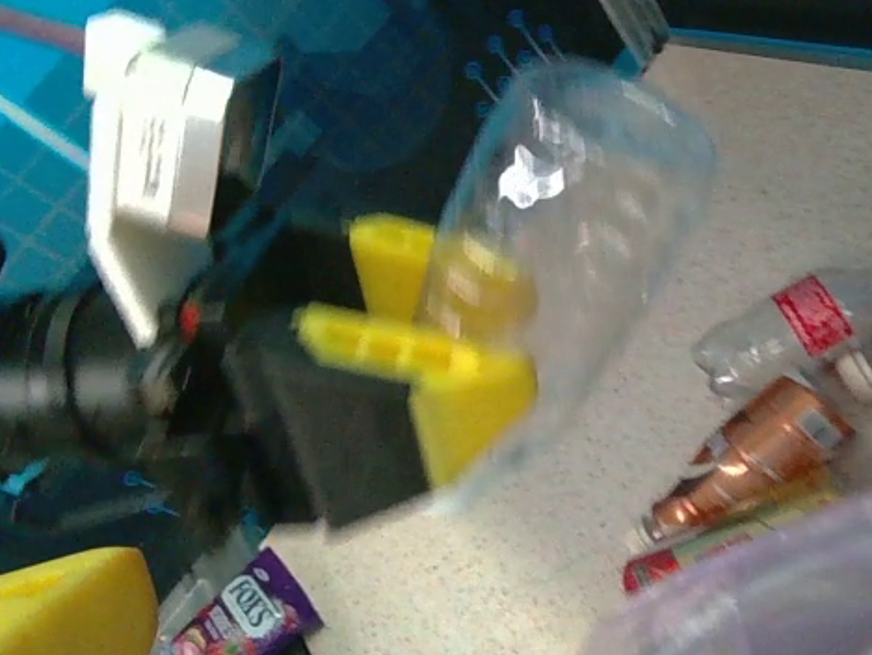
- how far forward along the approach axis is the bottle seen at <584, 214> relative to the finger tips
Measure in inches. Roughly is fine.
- Looks like 4in.
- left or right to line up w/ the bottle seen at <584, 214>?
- For the bottle seen at <584, 214>, it's right.
